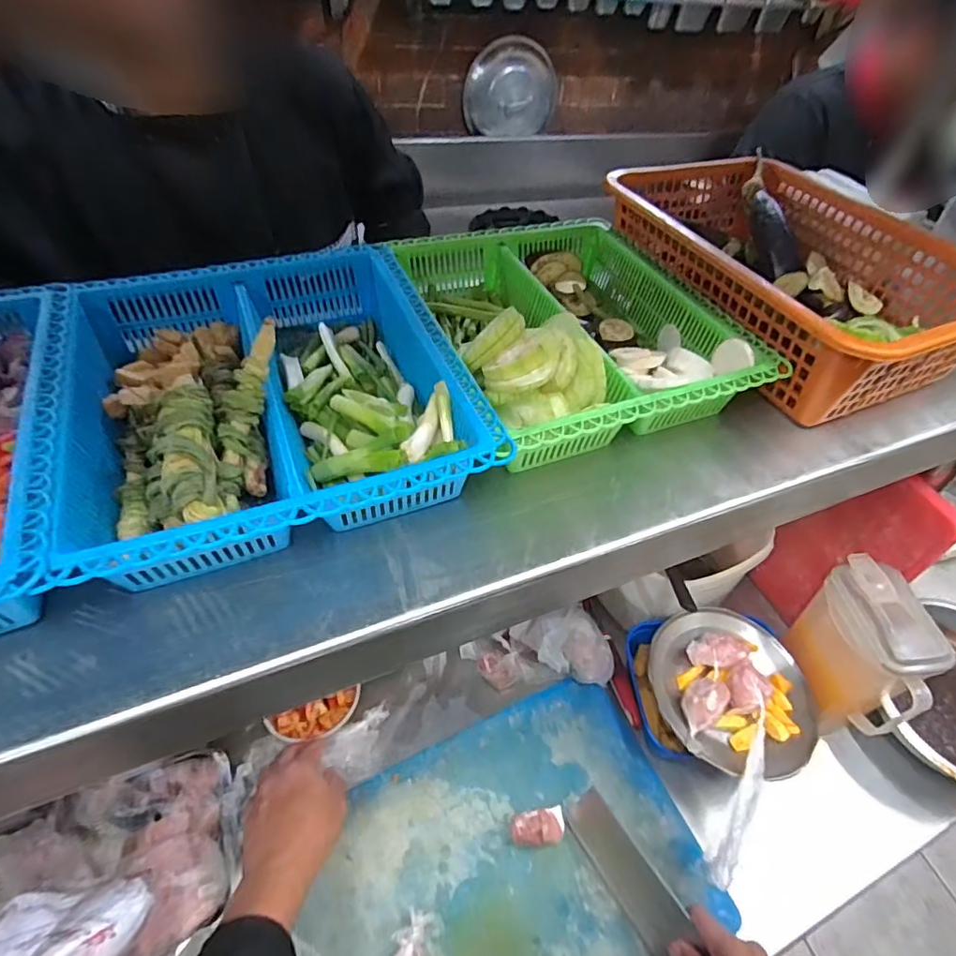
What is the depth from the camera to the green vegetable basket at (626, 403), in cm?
42.0
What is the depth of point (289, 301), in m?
0.320
